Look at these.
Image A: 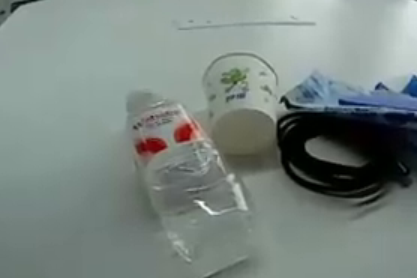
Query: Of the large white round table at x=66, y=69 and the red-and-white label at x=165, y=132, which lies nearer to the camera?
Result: the red-and-white label
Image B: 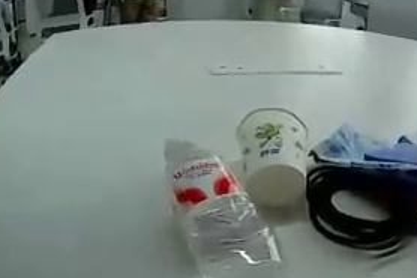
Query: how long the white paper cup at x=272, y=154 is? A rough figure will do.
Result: 4 inches
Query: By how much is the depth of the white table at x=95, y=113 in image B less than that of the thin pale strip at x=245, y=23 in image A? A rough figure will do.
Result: 6 inches
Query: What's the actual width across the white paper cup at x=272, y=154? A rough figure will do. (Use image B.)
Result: 2 inches
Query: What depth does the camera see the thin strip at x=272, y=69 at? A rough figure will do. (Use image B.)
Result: 25 inches
